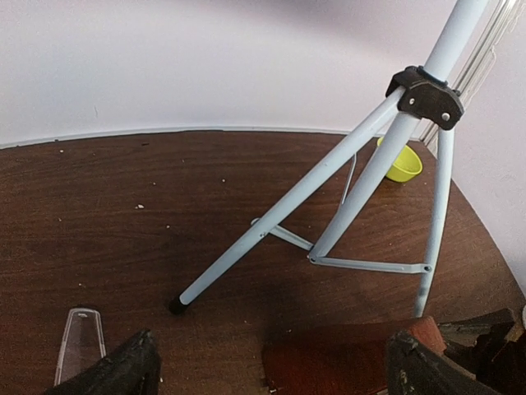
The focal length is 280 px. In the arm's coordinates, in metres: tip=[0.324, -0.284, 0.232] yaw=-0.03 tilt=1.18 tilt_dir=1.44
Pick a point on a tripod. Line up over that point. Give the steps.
Tripod: pixel (419, 94)
Going straight down, the gripper lands at: (223, 388)
Offset right in the image ≈ 0.086 m
Offset up in the image ≈ 0.140 m
Image right, in the arm's axes = (cos(yaw), sin(yaw)) = (cos(-0.03), sin(-0.03)) = (1.000, -0.030)
Image up, in the arm's axes = (-sin(yaw), cos(yaw)) = (0.030, 1.000)
Move = offset right × image right + offset up × image up = 0.086 × (1.000, -0.030) + 0.140 × (0.030, 1.000) = (0.090, 0.137) m
Target = tip + move = (0.324, -0.284) + (0.090, 0.137) = (0.414, -0.147) m
Length of the move = √(0.090² + 0.137²) = 0.164 m
Already lined up (within 0.02 m)? 0.164 ≥ 0.02, so no
